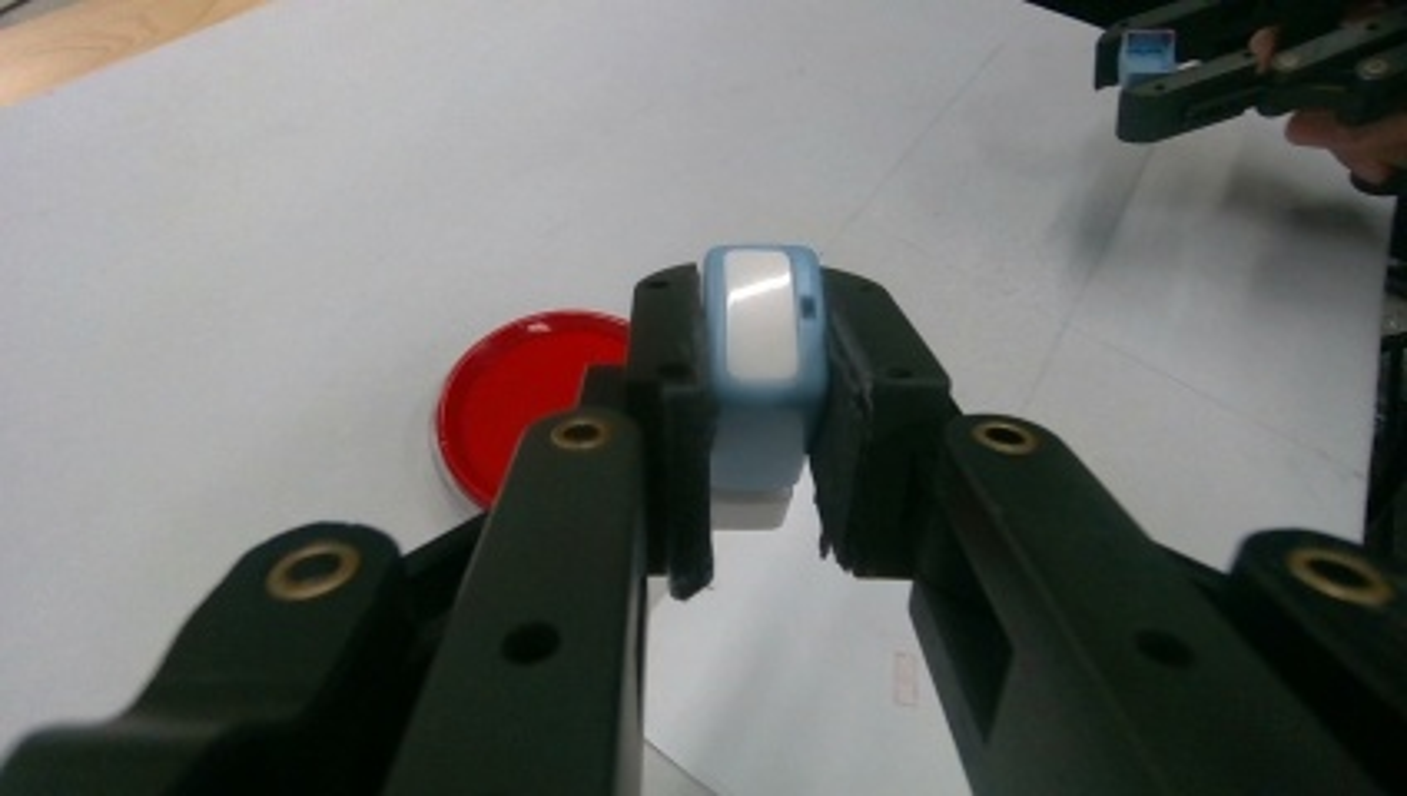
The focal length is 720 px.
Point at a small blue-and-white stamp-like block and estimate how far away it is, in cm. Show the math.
Location: (764, 296)
Opposite edges: (764, 247), (764, 492)
Apparent size = 492 - 247 = 245 px
True size ~ 3.7 cm
Distance = focal length * true size / apparent size = 720 * 3.7 / 245 = 10.9 cm
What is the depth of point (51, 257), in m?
0.24
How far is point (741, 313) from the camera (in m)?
0.10
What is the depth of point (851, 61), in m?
0.36
